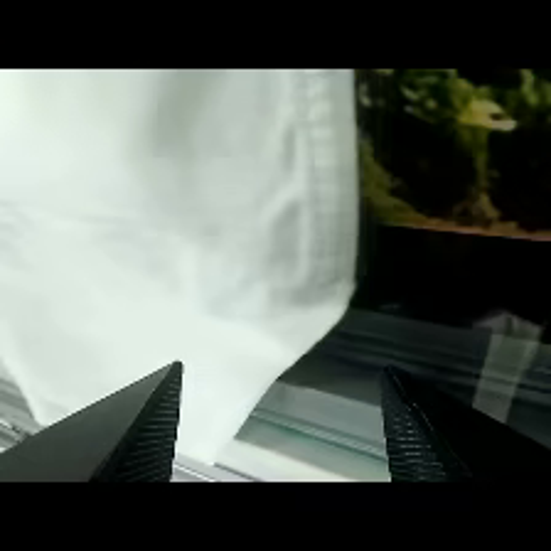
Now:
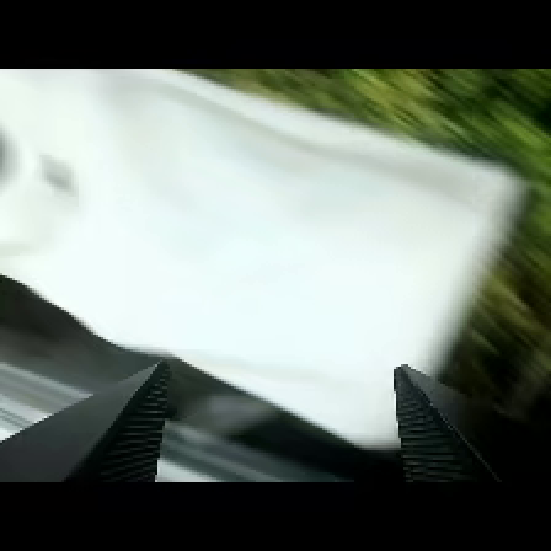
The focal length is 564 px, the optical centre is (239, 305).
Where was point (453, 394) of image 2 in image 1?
on the gripper
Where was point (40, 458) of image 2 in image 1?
on the gripper
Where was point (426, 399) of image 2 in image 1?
on the gripper
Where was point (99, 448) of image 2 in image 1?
on the gripper
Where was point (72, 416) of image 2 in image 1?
on the gripper
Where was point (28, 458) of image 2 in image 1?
on the gripper
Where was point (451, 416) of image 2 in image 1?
on the gripper
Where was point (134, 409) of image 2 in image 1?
on the gripper
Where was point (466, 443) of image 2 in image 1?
on the gripper
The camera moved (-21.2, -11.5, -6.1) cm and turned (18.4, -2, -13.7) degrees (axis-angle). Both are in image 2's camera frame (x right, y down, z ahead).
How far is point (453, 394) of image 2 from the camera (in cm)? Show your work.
Match in image 1: it moves with the camera, so can't triangulate
Depth ≈ 14.9 cm
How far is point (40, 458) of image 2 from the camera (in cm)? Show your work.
Match in image 1: it moves with the camera, so can't triangulate
Depth ≈ 11.2 cm
